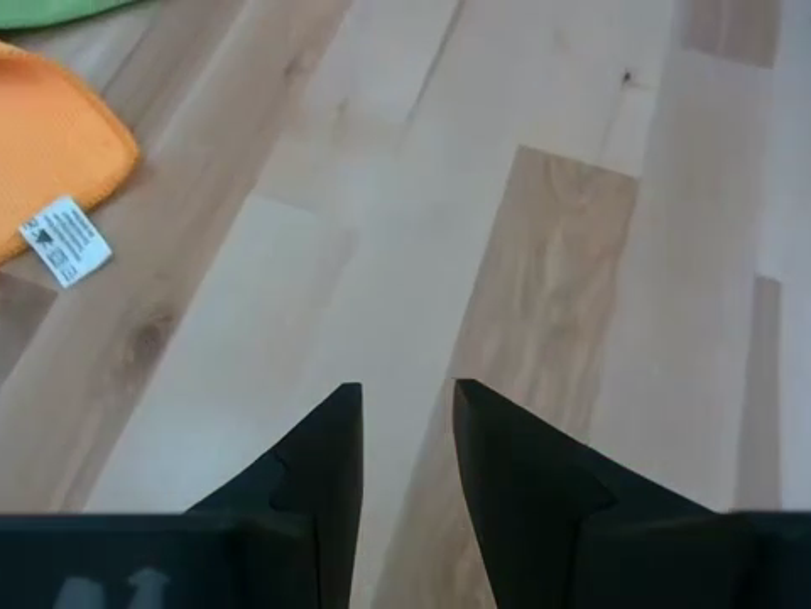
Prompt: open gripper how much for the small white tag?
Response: Measured across, the small white tag comes to 0.8 inches.

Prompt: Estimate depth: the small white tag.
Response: Judging by eye, the small white tag is 7.4 inches from the camera.

